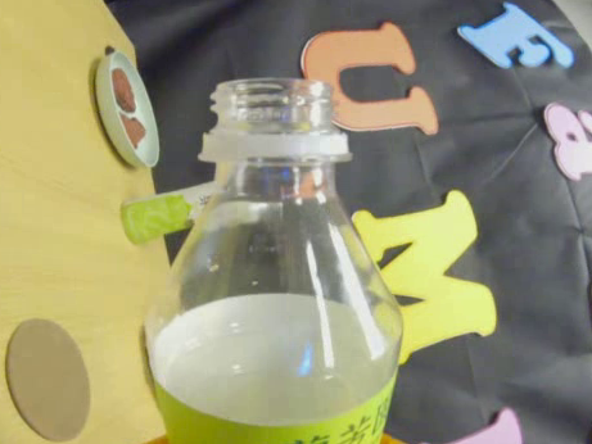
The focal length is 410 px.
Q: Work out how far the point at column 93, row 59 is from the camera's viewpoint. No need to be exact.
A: 59 centimeters
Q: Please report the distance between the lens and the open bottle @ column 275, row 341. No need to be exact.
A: 8 centimeters
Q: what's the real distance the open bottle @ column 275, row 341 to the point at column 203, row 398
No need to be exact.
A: 2 centimeters
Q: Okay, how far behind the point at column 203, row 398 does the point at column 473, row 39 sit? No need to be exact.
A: 84 centimeters
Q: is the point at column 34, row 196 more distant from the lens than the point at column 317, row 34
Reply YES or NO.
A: NO
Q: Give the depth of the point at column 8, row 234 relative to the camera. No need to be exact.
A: 29 centimeters
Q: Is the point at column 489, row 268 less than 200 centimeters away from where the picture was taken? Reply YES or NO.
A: YES
